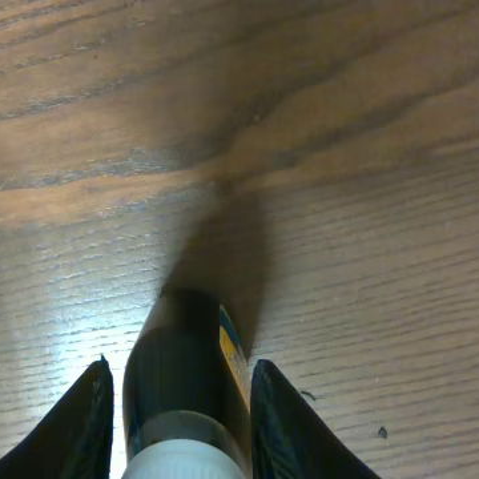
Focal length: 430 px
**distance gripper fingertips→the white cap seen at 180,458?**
Roughly 16 millimeters.

